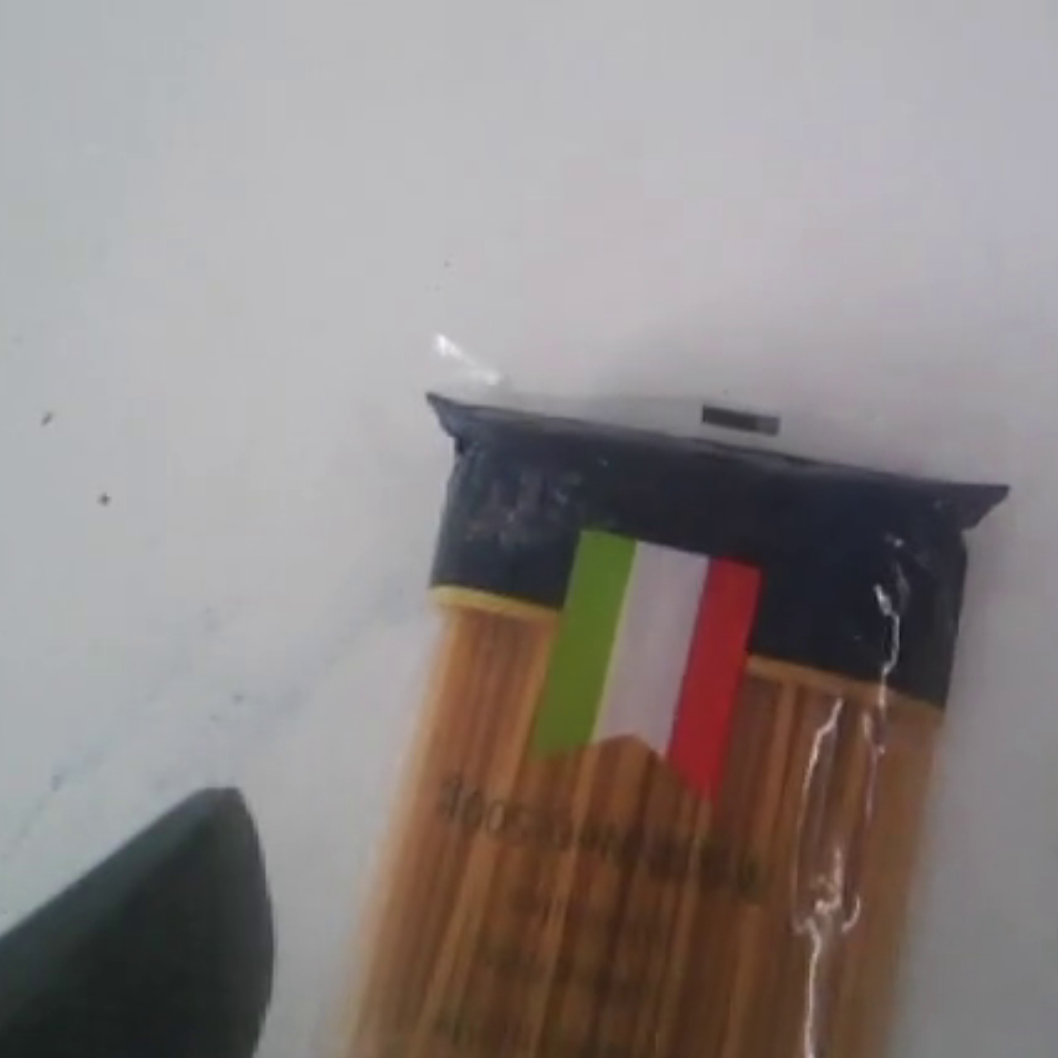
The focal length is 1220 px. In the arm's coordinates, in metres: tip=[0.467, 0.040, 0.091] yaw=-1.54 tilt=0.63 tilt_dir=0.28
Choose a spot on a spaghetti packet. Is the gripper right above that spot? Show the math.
Spaghetti packet: pixel (634, 930)
Where the gripper would land: (715, 878)
Error right in the image ≈ -0.012 m
Error up in the image ≈ -0.008 m
Image right, in the arm's axes = (cos(yaw), sin(yaw)) = (cos(-1.54), sin(-1.54)) = (0.031, -1.000)
Image up, in the arm's axes = (-sin(yaw), cos(yaw)) = (1.000, 0.031)
Move = error right · image right + error up · image up = -0.012 · (0.031, -1.000) + (-0.008) · (1.000, 0.031) = (-0.008, 0.012) m
Target = tip + move = (0.467, 0.040) + (-0.008, 0.012) = (0.459, 0.052) m
Distance to move = √((-0.008)² + 0.012²) = 0.014 m
Lined up (within 0.02 m)? 0.014 < 0.02, so yes
